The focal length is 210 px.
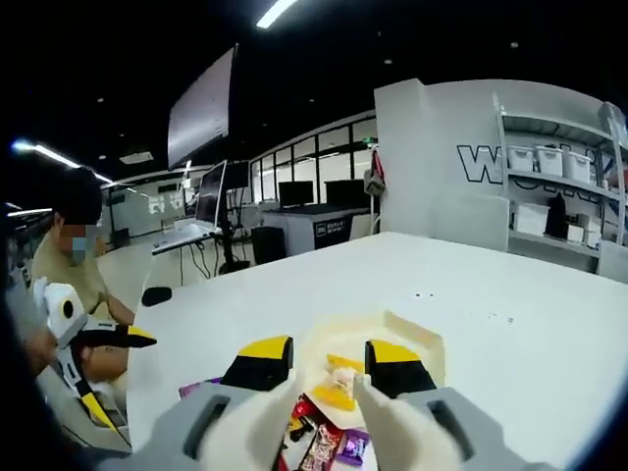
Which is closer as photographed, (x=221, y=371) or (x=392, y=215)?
(x=221, y=371)

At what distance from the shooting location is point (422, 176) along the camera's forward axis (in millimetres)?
2269

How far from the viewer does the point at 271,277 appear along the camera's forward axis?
58.9 centimetres

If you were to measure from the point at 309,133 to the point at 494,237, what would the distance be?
172.95 inches

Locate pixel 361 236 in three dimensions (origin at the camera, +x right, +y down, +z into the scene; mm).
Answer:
(464, -130, 2725)

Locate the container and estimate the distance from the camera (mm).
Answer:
(418, 329), 280 mm

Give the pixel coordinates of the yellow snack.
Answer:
[337,385]

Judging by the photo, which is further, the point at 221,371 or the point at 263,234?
the point at 263,234

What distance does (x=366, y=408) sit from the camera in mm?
65

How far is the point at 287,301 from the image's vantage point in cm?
45.0

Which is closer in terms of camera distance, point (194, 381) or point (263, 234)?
point (194, 381)

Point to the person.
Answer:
(74, 265)

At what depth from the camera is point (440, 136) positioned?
6.739 ft

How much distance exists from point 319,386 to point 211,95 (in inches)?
32.19

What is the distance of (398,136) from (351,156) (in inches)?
59.05

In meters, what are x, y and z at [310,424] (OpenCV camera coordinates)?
(-0.017, 0.184, 0.156)

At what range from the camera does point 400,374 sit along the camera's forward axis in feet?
0.227

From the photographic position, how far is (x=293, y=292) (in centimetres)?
49.2

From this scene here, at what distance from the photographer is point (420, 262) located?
0.653 meters

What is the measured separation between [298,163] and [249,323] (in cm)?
483.3
